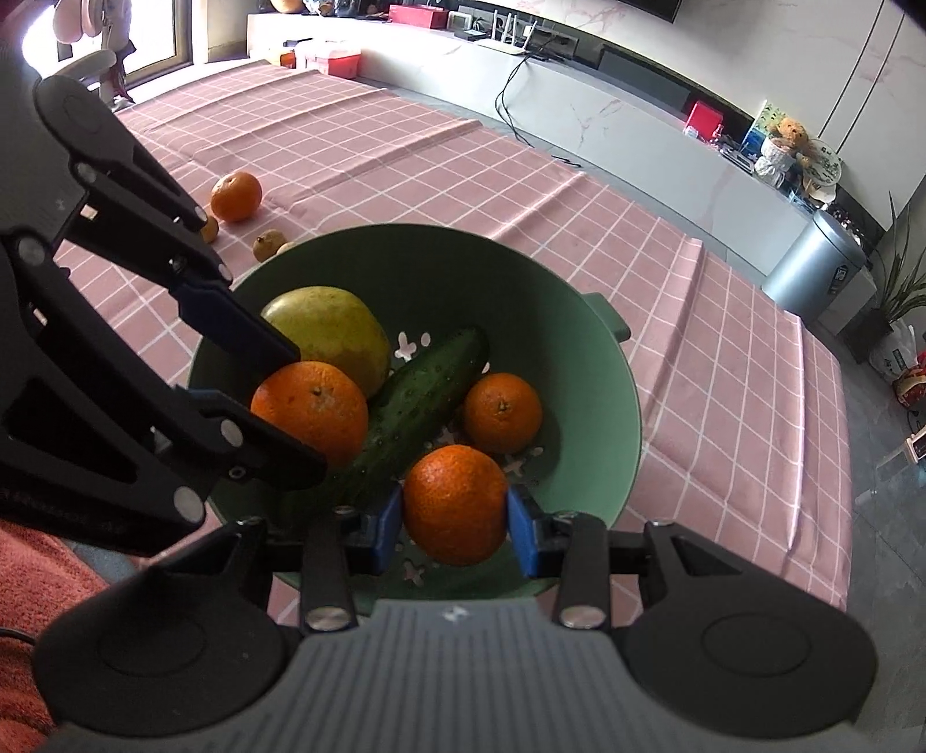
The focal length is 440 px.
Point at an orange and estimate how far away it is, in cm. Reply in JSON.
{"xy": [455, 490], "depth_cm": 13.7}
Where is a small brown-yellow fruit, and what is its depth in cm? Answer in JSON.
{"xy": [268, 241], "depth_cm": 28.0}
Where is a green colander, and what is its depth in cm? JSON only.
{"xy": [426, 281], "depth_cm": 24.3}
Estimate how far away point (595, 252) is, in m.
0.385
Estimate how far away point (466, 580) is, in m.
0.186
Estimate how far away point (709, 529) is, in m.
0.241
